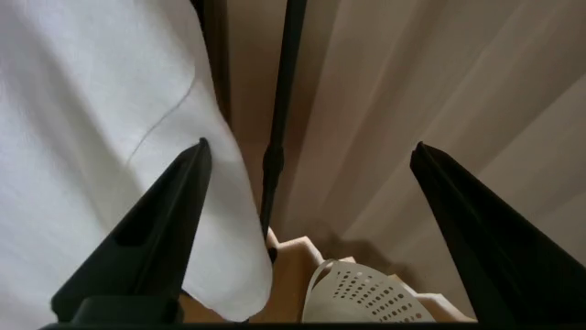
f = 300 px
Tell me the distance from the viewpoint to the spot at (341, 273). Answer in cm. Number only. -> 91.3
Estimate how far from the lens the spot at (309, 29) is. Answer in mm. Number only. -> 569
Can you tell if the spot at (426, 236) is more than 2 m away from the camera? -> No
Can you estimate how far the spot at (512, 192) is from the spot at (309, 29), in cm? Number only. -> 56.1
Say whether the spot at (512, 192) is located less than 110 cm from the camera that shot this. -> Yes
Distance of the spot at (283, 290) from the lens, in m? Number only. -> 1.183
